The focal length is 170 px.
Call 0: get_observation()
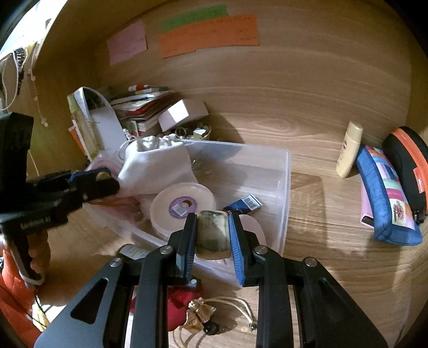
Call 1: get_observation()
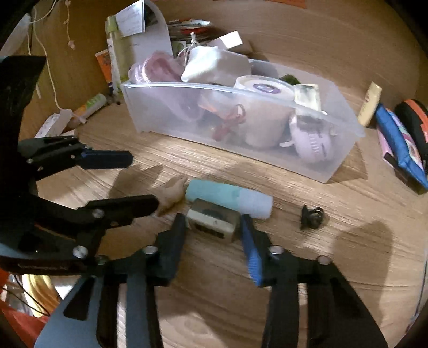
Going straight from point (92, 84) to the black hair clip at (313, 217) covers 20.1 inches.
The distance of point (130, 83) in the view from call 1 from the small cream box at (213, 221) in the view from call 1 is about 6.9 inches.
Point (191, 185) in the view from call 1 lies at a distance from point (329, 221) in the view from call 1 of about 5.2 inches.
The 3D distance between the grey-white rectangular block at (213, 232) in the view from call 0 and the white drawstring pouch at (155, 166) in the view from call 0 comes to 4.6 inches.
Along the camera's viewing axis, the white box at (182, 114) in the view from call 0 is 10.6 inches out.
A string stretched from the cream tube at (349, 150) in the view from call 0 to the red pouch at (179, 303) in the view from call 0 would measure 12.2 inches.
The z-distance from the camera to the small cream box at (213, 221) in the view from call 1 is 4.2 inches.
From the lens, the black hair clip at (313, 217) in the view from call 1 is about 4.4 inches away.
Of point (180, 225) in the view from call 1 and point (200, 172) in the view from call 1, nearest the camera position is point (180, 225) in the view from call 1.
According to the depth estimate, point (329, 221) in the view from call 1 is 4.7 inches from the camera.
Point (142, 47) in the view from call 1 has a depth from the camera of 9.6 inches.
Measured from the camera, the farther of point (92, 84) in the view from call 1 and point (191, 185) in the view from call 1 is point (92, 84) in the view from call 1.
